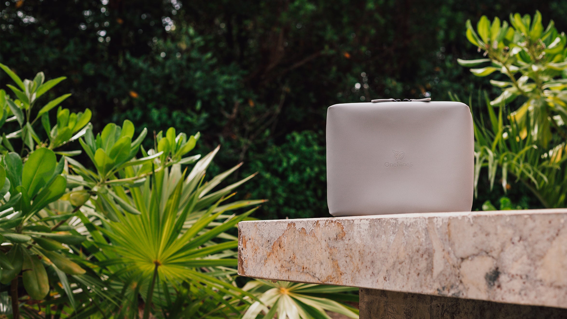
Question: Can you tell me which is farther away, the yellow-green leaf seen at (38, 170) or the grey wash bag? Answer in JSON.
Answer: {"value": "yellow-green leaf"}

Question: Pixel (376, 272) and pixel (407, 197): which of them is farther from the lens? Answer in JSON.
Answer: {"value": "pixel (407, 197)"}

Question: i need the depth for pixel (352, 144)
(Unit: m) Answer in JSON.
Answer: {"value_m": 0.927}

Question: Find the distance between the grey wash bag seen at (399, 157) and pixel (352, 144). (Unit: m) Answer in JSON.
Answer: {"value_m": 0.077}

